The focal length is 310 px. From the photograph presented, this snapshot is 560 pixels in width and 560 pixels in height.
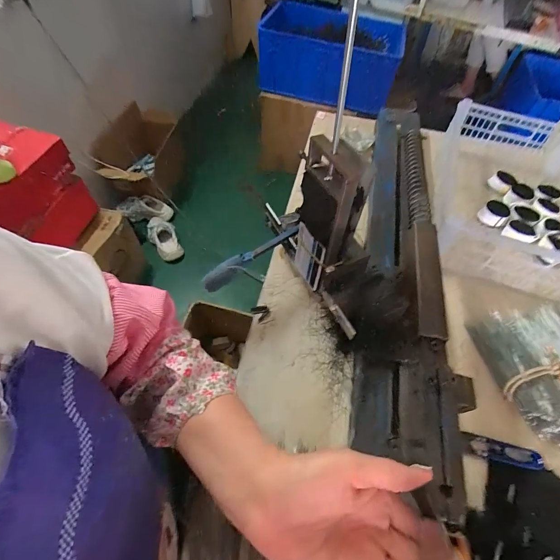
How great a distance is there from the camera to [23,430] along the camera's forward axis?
6.79 inches

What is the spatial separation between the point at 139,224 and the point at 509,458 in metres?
1.573

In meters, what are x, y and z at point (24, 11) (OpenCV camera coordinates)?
(-0.871, -0.927, 1.117)

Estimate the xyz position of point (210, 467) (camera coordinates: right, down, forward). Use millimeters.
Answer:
(-53, 146, 255)

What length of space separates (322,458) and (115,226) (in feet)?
3.806

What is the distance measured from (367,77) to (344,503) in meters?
1.141

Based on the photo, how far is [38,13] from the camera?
1118 millimetres

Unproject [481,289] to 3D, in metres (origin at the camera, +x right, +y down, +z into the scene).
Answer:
(0.347, 0.015, 0.513)

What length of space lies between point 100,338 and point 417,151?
1.598ft

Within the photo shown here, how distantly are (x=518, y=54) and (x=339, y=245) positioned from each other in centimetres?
188.1

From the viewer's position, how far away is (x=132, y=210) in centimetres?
153.6

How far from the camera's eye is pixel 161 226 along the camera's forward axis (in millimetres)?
1385

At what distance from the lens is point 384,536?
0.228m

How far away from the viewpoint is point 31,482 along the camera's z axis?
6.58 inches

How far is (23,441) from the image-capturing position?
0.559 feet

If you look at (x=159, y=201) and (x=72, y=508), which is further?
(x=159, y=201)

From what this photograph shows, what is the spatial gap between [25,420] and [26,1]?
1496 millimetres

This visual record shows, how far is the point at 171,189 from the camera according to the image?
1463mm

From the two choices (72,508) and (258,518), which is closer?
(72,508)

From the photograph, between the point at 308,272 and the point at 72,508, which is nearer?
the point at 72,508

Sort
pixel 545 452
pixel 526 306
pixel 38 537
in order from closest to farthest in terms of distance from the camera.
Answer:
pixel 38 537
pixel 545 452
pixel 526 306

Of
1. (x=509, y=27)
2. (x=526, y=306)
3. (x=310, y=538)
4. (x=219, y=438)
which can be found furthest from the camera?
(x=509, y=27)

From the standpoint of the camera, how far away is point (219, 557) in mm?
315
